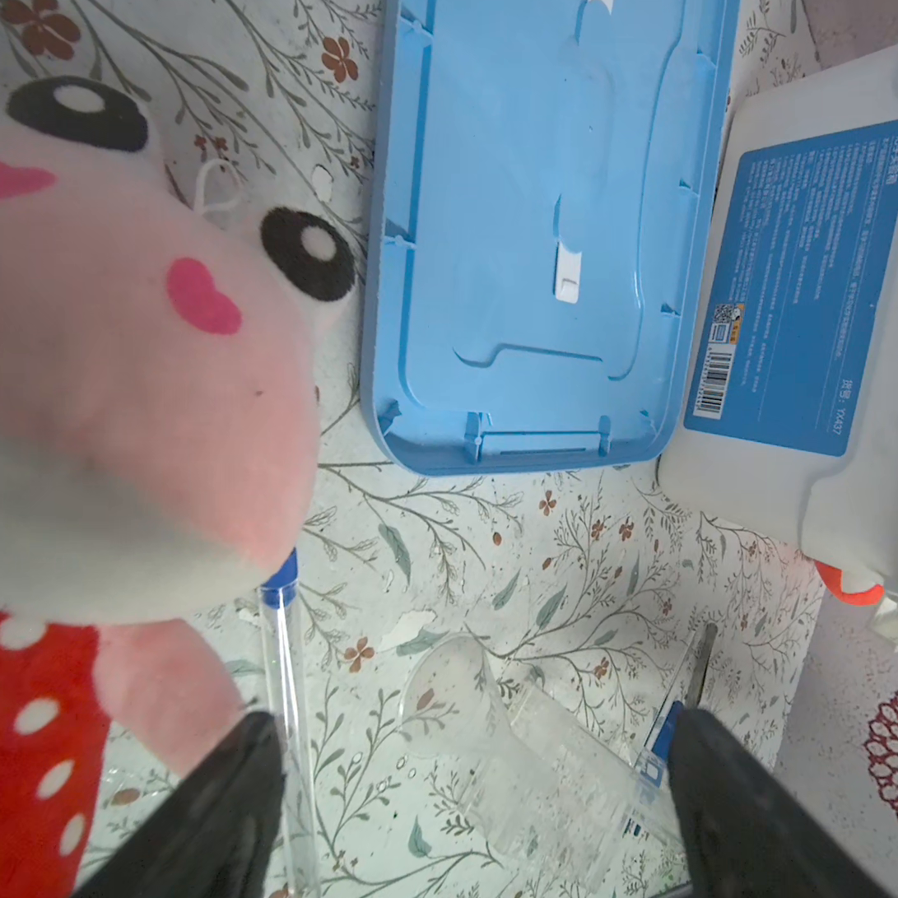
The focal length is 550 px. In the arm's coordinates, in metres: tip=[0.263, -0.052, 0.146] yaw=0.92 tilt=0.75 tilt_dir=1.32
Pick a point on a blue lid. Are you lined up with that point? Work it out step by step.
Blue lid: pixel (560, 44)
Going straight down, the gripper lands at: (219, 515)
Offset right in the picture ≈ 0.171 m
Offset up in the picture ≈ 0.187 m
Picture right, in the arm's axes = (cos(yaw), sin(yaw)) = (cos(0.92), sin(0.92)) = (0.606, 0.796)
Picture up, in the arm's axes = (-sin(yaw), cos(yaw)) = (-0.796, 0.606)
Move = offset right · picture right + offset up · picture up = 0.171 · (0.606, 0.796) + 0.187 · (-0.796, 0.606) = (-0.045, 0.249) m
Target = tip + move = (0.263, -0.052) + (-0.045, 0.249) = (0.218, 0.197) m
Distance to move = √((-0.045)² + 0.249²) = 0.253 m
Lined up (within 0.02 m)? 0.253 ≥ 0.02, so no
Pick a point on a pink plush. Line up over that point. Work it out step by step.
Pink plush: pixel (28, 360)
Going straight down, the gripper lands at: (219, 515)
Offset right in the picture ≈ -0.050 m
Offset up in the picture ≈ 0.060 m
Picture right, in the arm's axes = (cos(yaw), sin(yaw)) = (cos(0.92), sin(0.92)) = (0.606, 0.796)
Picture up, in the arm's axes = (-sin(yaw), cos(yaw)) = (-0.796, 0.606)
Move = offset right · picture right + offset up · picture up = -0.050 · (0.606, 0.796) + 0.060 · (-0.796, 0.606) = (-0.078, -0.003) m
Target = tip + move = (0.263, -0.052) + (-0.078, -0.003) = (0.185, -0.055) m
Distance to move = √((-0.078)² + (-0.003)²) = 0.078 m
Lined up before moving (within 0.02 m)? 0.078 ≥ 0.02, so no
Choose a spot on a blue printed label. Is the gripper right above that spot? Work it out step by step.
Blue printed label: pixel (818, 192)
Going straight down, the gripper lands at: (219, 515)
Offset right in the picture ≈ 0.336 m
Offset up in the picture ≈ 0.134 m
Picture right, in the arm's axes = (cos(yaw), sin(yaw)) = (cos(0.92), sin(0.92)) = (0.606, 0.796)
Picture up, in the arm's axes = (-sin(yaw), cos(yaw)) = (-0.796, 0.606)
Move = offset right · picture right + offset up · picture up = 0.336 · (0.606, 0.796) + 0.134 · (-0.796, 0.606) = (0.097, 0.349) m
Target = tip + move = (0.263, -0.052) + (0.097, 0.349) = (0.360, 0.297) m
Distance to move = √(0.097² + 0.349²) = 0.362 m
Lined up (within 0.02 m)? 0.362 ≥ 0.02, so no
